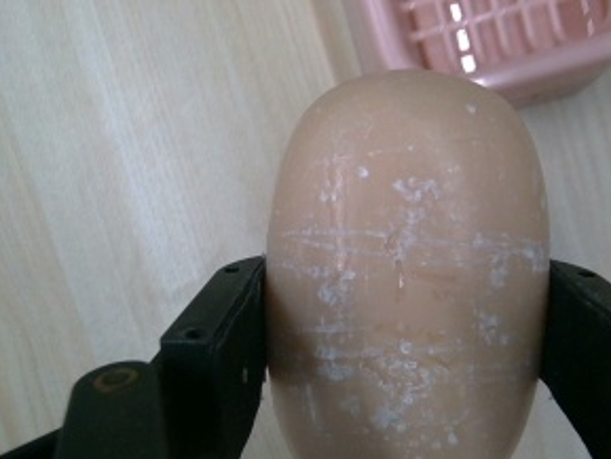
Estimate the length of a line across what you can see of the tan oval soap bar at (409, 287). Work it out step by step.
Physical size: about 5.2 cm
Edges: (267, 287), (546, 287)
Size in pixels = 546 - 267 = 279 px
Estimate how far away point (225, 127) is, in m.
0.160
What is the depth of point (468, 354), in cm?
7.8
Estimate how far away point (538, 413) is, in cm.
16.8
